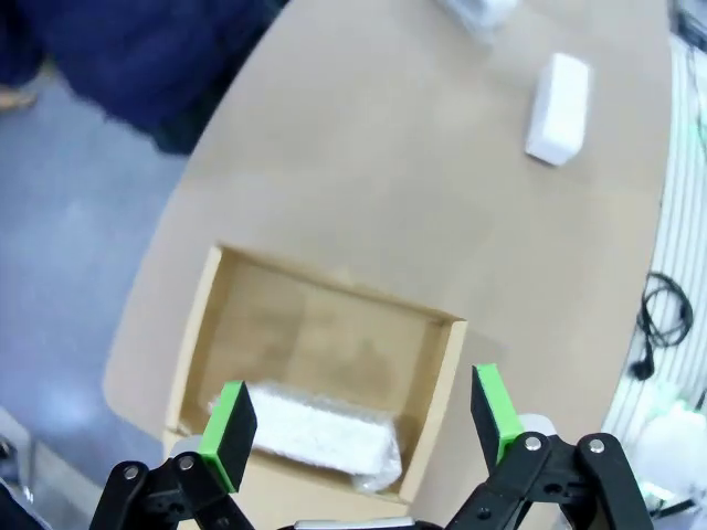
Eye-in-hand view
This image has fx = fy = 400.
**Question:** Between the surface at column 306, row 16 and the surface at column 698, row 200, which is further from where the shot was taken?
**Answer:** The surface at column 698, row 200.

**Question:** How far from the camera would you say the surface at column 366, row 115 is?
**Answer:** 455 mm.

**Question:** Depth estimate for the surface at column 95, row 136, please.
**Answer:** 1399 mm.

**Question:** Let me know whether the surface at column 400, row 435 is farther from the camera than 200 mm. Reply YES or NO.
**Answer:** YES.

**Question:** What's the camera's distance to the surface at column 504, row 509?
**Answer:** 72 mm.

